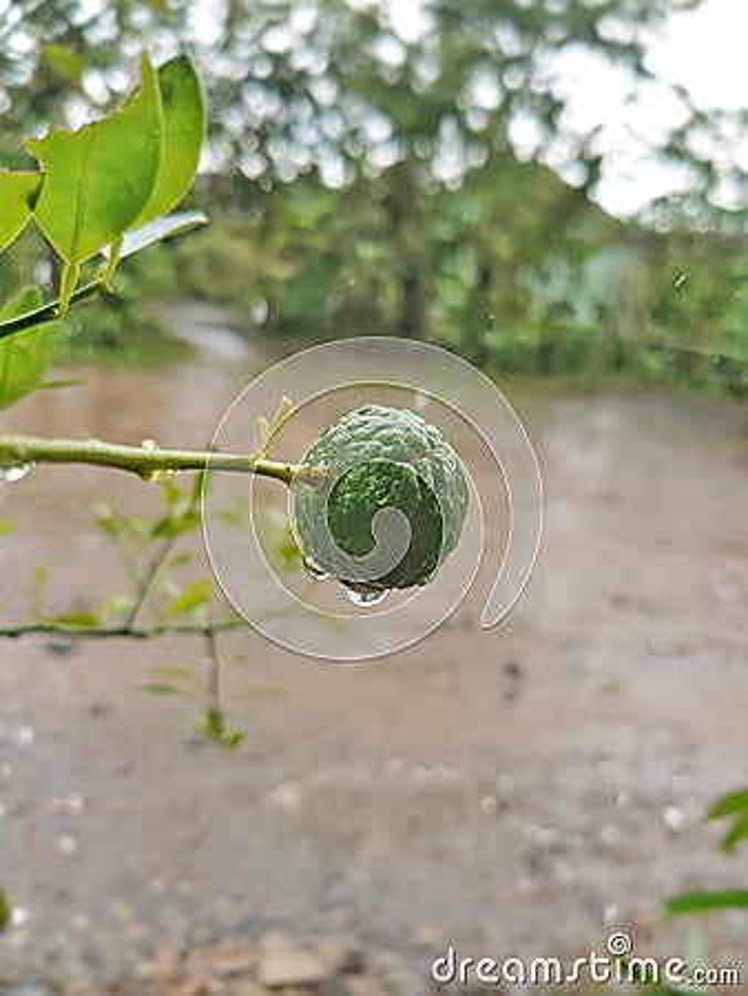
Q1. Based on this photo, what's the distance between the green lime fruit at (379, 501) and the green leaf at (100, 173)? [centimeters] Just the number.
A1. 11

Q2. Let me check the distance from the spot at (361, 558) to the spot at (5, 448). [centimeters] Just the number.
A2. 9

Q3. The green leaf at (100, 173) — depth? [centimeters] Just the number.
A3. 45

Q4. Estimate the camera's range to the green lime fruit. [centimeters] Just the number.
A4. 43

